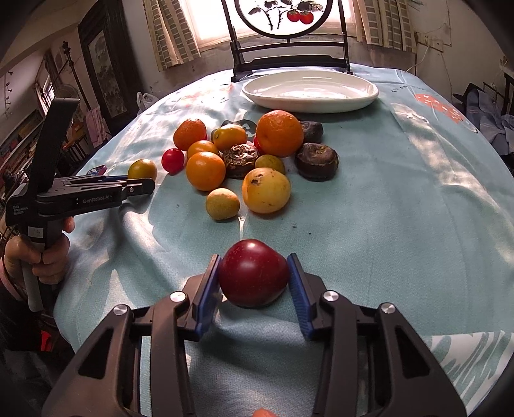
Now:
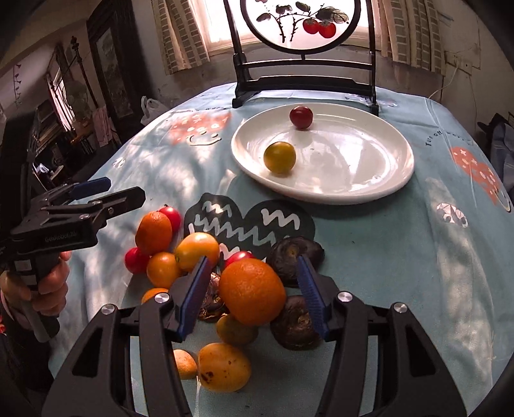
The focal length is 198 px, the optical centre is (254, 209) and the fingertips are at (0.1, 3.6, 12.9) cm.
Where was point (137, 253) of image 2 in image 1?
[175, 151]
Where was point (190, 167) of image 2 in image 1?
[207, 114]
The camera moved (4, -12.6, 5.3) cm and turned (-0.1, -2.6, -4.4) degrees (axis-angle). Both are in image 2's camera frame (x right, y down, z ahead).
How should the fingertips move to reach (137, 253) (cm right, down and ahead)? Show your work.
Match in image 1: (175, 151)
Lens distortion: too large to triangulate
Depth by eye ≈ 17.5 cm
Right of the camera ≈ -12.1 cm
Down from the camera ≈ 4.6 cm
Offset = (right, down, depth) - fingertips = (-12.1, 4.6, 17.5) - (0.1, 3.6, 12.9) = (-12.2, 1.0, 4.6) cm
Between the fingers? no
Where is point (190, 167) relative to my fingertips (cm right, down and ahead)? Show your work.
Match in image 1: (207, 114)
Lens distortion: too large to triangulate
Depth by eye ≈ 29.5 cm
Right of the camera ≈ -10.1 cm
Down from the camera ≈ -6.5 cm
Offset = (right, down, depth) - fingertips = (-10.1, -6.5, 29.5) - (0.1, 3.6, 12.9) = (-10.2, -10.1, 16.6) cm
Between the fingers? no
